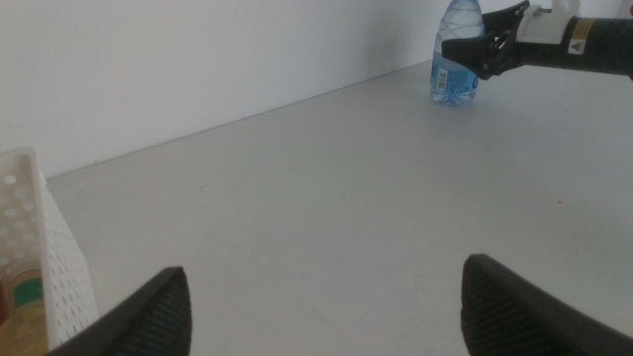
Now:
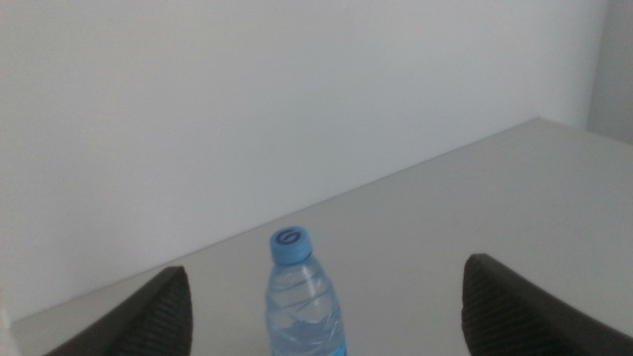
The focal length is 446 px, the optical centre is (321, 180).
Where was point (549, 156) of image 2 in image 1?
hidden
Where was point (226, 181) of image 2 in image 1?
[242, 66]
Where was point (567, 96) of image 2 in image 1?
out of view
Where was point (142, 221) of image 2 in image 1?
[160, 101]
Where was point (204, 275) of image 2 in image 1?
[220, 157]
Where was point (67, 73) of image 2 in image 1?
out of view
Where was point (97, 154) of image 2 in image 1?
[114, 30]
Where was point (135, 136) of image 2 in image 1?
[152, 13]
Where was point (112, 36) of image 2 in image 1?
out of view
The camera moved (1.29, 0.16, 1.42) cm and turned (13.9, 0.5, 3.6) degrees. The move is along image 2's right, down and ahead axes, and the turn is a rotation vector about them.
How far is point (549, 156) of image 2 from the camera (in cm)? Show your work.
Match in image 1: hidden, so can't triangulate
Depth by eye ≈ 72.2 cm
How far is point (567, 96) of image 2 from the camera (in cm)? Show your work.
Match in image 1: out of view, so can't triangulate
Depth by eye ≈ 88.1 cm
